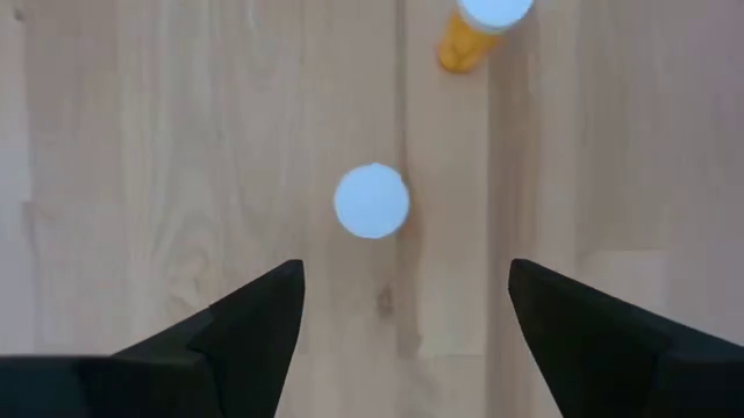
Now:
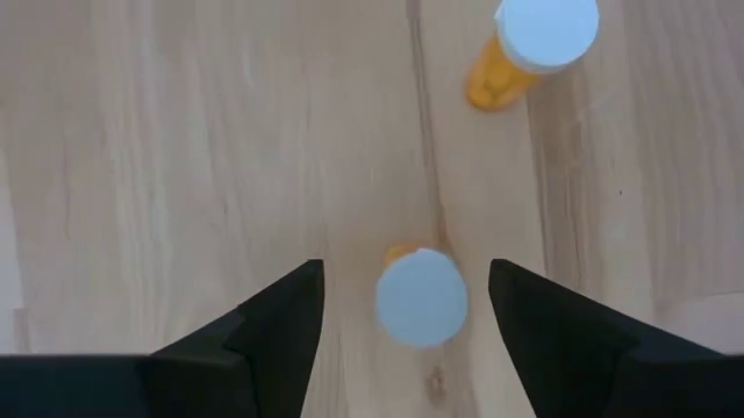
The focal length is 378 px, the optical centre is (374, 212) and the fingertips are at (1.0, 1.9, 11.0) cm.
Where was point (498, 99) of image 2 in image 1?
[462, 62]
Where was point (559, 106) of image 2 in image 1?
[515, 73]
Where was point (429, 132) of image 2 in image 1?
[402, 86]
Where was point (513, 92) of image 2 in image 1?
[475, 56]
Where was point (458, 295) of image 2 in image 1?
[402, 200]
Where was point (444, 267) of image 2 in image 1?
[393, 178]
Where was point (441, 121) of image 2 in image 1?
[413, 77]
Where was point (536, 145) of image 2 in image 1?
[492, 107]
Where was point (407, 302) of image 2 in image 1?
[360, 202]
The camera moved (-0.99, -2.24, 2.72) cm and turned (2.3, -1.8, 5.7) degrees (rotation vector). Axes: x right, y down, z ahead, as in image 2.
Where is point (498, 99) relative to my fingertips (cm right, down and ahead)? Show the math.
In image 1: (462, 62)
Lens distortion: small
Corrected for the turn = (462, 62) rotated by (-2.3, 1.8, -5.7) degrees = (459, 70)
Parallax in x = 459 - 498 = -39 px
Pixels from centre = 459 - 374 = 85 px
Depth = (focal length * move right - pixels from centre * move ahead) / parallax = (378 * (-0.99) - 85 * 2.72) / (-39) = (-374.22 - 231.2) / (-39) = -605.42 / (-39) = 15.5 cm
Right of the camera = (x - centre x) * depth / focal length = (498 - 374) * 15.5 / 378 = 5.1 cm
Down from the camera = (y - centre y) * depth / focal length = (99 - 212) * 15.5 / 378 = -4.6 cm
From the fingertips = (right, down, depth) - fingertips = (5.1, -4.6, 15.5) - (1.0, 1.9, 11.0) = (4.1, -6.5, 4.5) cm
Would the fingertips close on that exact spot? no
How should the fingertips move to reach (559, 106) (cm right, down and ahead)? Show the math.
In image 1: (515, 73)
Lens distortion: small
Corrected for the turn = (515, 73) rotated by (-2.3, 1.8, -5.7) degrees = (513, 75)
Parallax in x = 513 - 559 = -46 px
Pixels from centre = 513 - 374 = 139 px
Depth = (focal length * move right - pixels from centre * move ahead) / parallax = (378 * (-0.99) - 139 * 2.72) / (-46) = (-374.22 - 378.08) / (-46) = -752.3 / (-46) = 16.4 cm
Right of the camera = (x - centre x) * depth / focal length = (559 - 374) * 16.4 / 378 = 8.0 cm
Down from the camera = (y - centre y) * depth / focal length = (106 - 212) * 16.4 / 378 = -4.6 cm
From the fingertips = (right, down, depth) - fingertips = (8.0, -4.6, 16.4) - (1.0, 1.9, 11.0) = (7.0, -6.5, 5.4) cm
Would the fingertips close on that exact spot? no
